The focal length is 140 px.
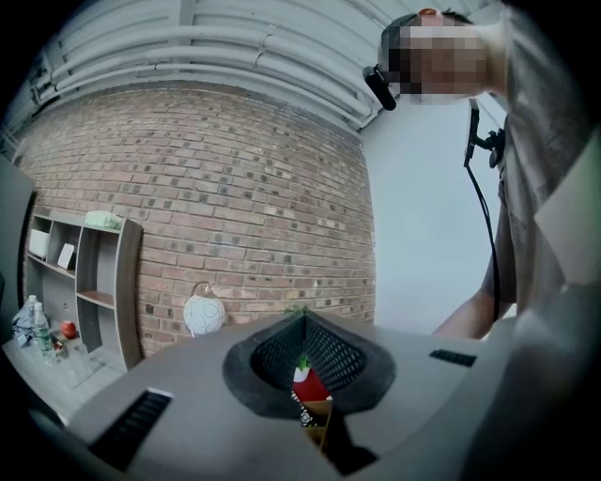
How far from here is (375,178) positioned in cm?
110.8

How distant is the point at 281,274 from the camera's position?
27.06 inches

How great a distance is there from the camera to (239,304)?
57.9 centimetres

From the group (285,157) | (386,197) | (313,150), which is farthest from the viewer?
(386,197)

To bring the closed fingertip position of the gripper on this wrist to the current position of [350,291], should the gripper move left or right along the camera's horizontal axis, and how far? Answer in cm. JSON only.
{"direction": "right", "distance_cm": 31.9}

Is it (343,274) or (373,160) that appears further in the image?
(373,160)

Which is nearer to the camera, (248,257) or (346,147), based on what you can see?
(248,257)

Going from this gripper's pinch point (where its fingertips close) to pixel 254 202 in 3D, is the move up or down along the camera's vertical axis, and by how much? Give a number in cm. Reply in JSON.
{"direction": "up", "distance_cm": 24.6}

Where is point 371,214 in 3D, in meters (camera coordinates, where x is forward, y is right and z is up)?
(1.077, 0.582, 0.210)

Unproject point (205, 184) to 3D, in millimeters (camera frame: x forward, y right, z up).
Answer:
(591, -463, 272)

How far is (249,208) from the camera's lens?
0.671 meters

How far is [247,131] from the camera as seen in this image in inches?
28.63

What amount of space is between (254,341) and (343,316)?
0.901 metres

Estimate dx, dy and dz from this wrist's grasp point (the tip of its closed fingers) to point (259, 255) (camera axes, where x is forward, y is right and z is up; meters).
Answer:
(0.548, -0.201, -0.017)

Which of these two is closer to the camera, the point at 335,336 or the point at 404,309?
the point at 335,336

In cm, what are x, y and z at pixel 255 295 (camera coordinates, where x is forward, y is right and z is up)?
(61.7, -20.5, -25.7)

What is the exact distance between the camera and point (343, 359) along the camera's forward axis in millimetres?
61

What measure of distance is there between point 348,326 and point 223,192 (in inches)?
29.14

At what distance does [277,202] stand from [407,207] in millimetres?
884

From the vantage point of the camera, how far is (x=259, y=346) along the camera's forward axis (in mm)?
61

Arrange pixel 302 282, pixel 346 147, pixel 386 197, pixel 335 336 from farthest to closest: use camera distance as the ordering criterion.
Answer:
pixel 346 147, pixel 386 197, pixel 302 282, pixel 335 336

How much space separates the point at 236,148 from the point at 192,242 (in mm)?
563

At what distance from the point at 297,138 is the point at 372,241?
37.37 inches

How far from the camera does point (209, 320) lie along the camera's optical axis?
1.126ft

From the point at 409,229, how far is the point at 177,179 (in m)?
1.390

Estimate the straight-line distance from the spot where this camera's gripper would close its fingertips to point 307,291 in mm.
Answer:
660

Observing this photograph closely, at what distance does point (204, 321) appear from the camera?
331 millimetres
